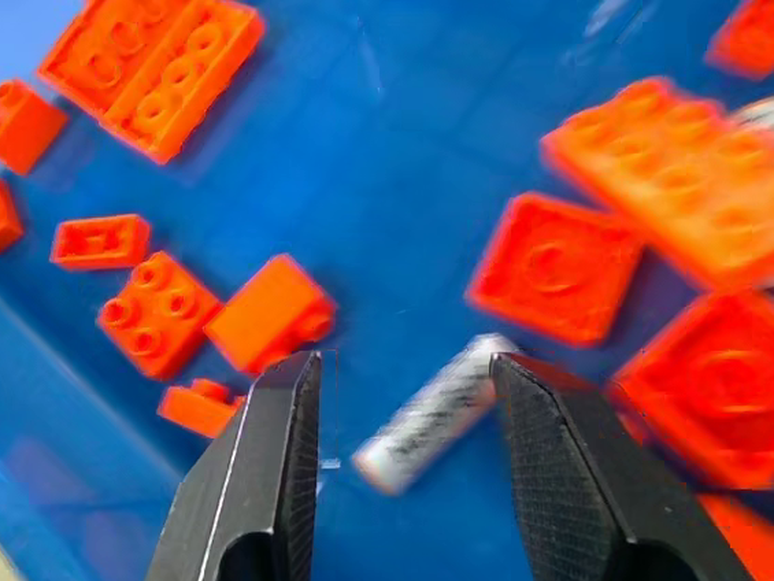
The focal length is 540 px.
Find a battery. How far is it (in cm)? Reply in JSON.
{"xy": [432, 414], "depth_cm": 13.3}
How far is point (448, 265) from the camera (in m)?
0.151
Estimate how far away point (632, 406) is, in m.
0.117
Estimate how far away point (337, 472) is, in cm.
14.5
